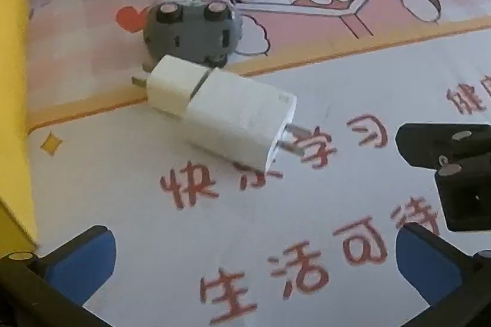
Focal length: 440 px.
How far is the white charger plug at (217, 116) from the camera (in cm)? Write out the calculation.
Actual size ≈ 4.6 cm
Opposite edges: (206, 149), (233, 73)
Apparent size = √((233 - 206)² + (149 - 73)²) = 81 px
Depth = focal length × actual size / apparent size = 440 × 4.6 / 81 = 25.0 cm
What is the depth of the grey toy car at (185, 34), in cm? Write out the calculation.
Actual size ≈ 6.2 cm
Opposite edges: (143, 34), (241, 34)
Apparent size = 241 - 143 = 98 px
Depth = focal length × actual size / apparent size = 440 × 6.2 / 98 = 27.8 cm
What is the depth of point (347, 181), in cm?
24.3
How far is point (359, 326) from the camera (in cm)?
19.1
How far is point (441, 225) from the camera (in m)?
0.228
